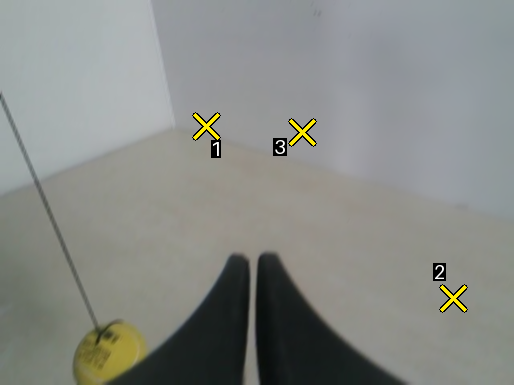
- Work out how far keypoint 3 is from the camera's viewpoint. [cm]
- I'd say 86.1 centimeters.
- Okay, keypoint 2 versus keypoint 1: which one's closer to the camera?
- Keypoint 2 sits closer.
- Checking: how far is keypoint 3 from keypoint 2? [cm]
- The distance is about 45.8 centimeters.
